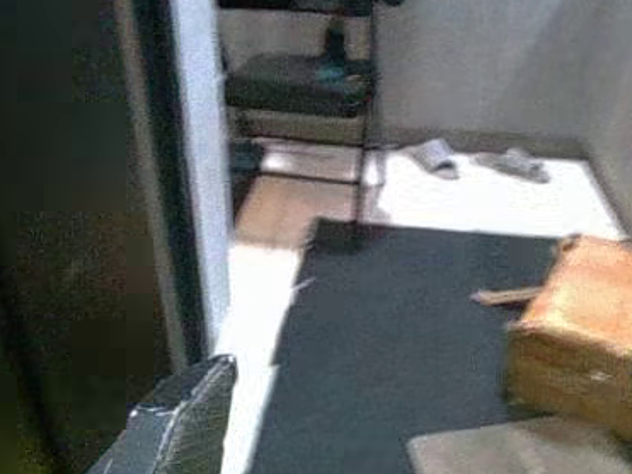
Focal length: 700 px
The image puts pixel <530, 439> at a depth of 1.233 metres.
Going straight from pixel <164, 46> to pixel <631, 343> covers 0.885 metres.
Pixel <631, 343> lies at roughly 1.159 metres from the camera.
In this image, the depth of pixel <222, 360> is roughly 0.106 metres.
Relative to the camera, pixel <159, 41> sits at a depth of 0.994 metres.
